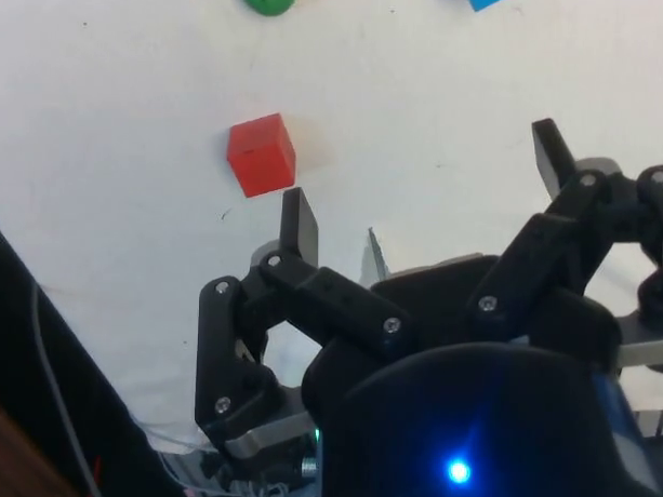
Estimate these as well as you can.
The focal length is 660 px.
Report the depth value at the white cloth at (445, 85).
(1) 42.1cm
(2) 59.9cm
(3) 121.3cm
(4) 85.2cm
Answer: 2
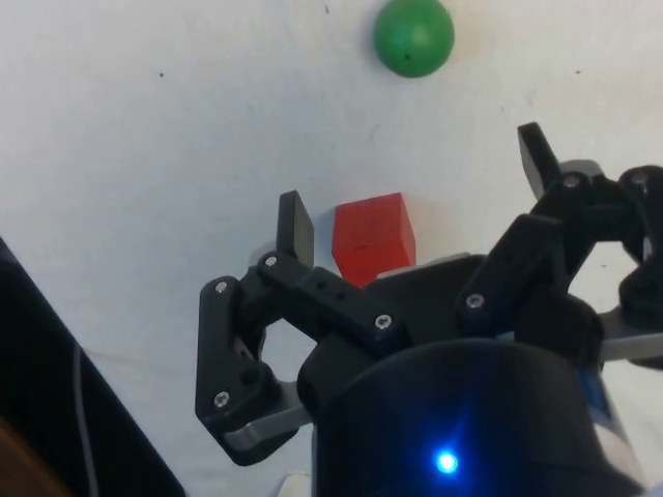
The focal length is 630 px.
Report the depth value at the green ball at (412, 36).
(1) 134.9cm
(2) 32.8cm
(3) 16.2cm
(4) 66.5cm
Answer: 2
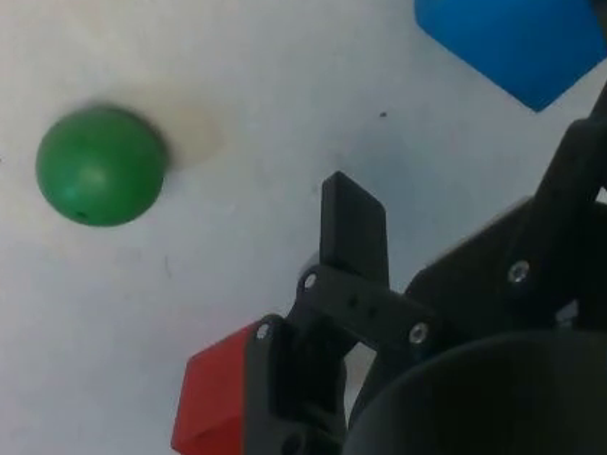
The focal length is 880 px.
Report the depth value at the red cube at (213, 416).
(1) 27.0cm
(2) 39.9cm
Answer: 2
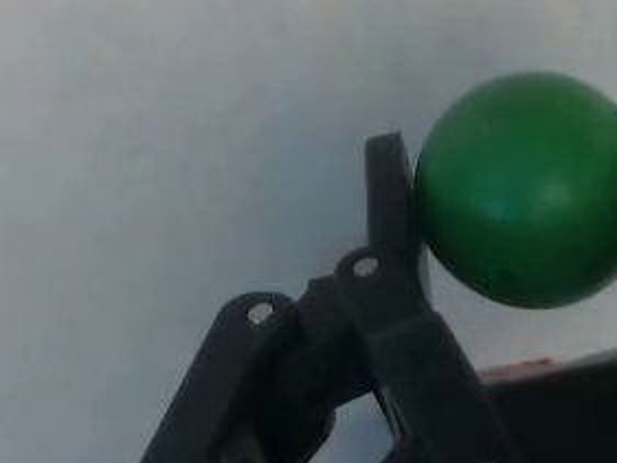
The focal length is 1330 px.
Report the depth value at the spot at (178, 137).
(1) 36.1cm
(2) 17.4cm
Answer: 1
